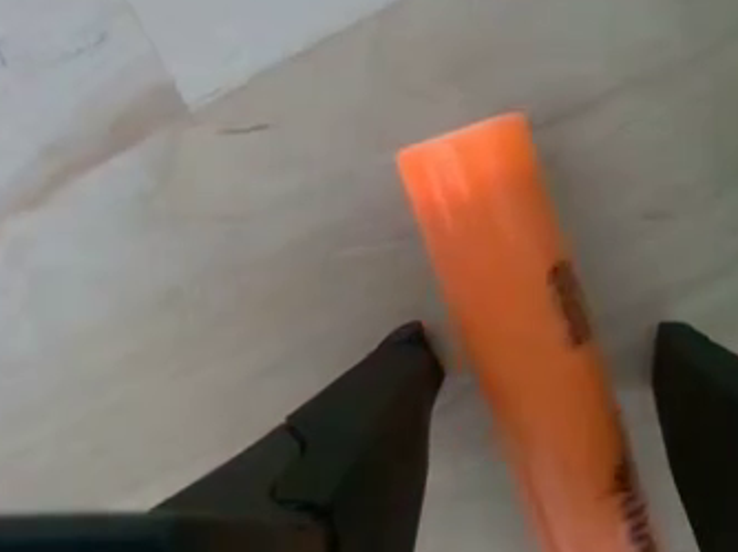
Q: How far above or below the gripper's pointing line does the orange plastic marker at (533,334) sit in the in-hand camera? No need to be exact.
A: Up: 1 centimeter
